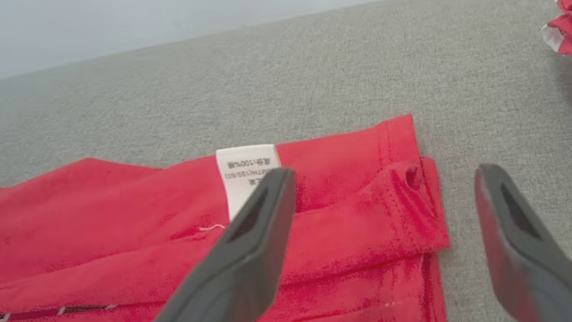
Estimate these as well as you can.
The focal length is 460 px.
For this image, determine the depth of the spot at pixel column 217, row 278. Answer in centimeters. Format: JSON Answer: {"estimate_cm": 8.2}
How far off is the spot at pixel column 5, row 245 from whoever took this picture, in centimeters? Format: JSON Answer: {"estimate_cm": 23.9}
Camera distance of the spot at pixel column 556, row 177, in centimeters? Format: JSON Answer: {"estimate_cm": 16.0}
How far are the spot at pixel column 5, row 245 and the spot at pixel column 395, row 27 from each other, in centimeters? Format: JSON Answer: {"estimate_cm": 23.1}
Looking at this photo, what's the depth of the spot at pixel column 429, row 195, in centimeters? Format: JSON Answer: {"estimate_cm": 17.3}
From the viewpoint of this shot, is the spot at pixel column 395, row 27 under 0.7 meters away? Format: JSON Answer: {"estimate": true}
